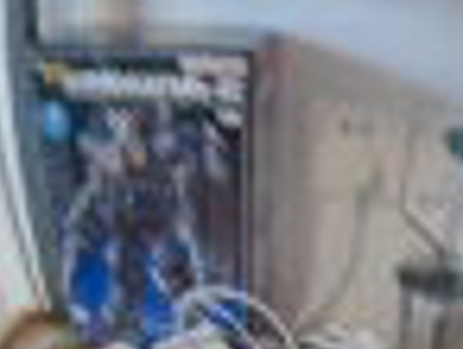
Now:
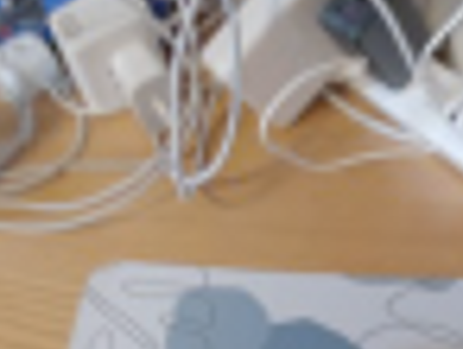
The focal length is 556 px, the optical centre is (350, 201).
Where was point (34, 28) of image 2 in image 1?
[133, 342]
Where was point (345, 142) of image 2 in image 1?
out of view
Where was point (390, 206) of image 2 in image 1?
out of view
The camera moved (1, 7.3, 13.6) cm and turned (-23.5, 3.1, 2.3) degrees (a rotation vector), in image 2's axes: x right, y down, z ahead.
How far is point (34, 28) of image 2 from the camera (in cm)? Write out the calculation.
In image 1: (133, 342)
Lens distortion: too large to triangulate
Depth ≈ 36.8 cm
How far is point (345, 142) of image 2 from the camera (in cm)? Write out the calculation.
In image 1: out of view, so can't triangulate
Depth ≈ 34.3 cm
